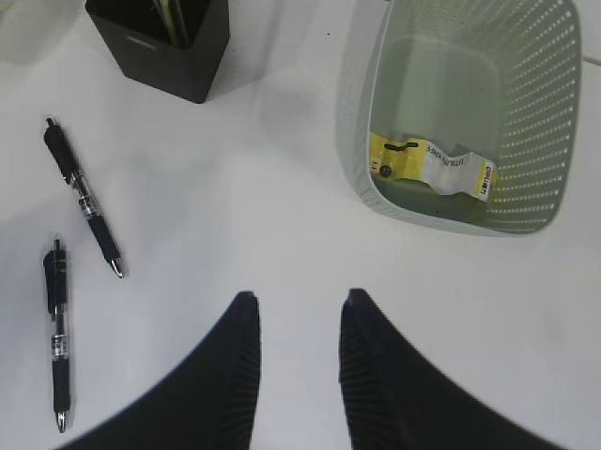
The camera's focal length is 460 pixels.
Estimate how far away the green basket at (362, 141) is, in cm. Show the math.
Actual size: about 19.1 cm
Edges: (336, 118), (577, 118)
Size in pixels = 577 - 336 = 241 px
Distance = focal length * actual size / size in pixels = 460 * 19.1 / 241 = 36.5 cm
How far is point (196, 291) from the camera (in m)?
0.385
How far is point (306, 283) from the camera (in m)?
0.396
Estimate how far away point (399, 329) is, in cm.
39.9
